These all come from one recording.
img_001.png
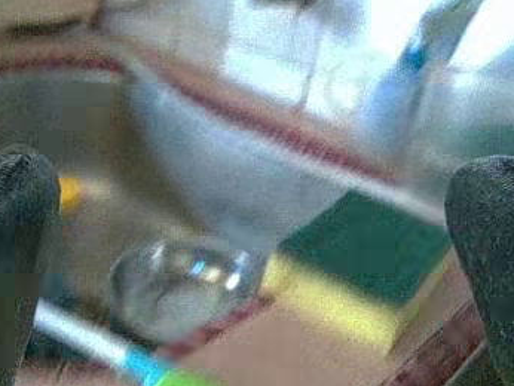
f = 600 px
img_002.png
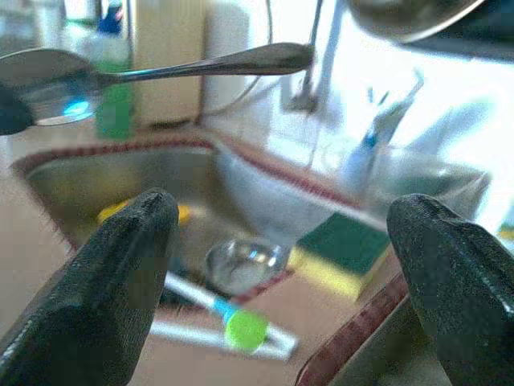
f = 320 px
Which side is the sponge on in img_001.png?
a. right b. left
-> a
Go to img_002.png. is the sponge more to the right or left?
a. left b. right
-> b
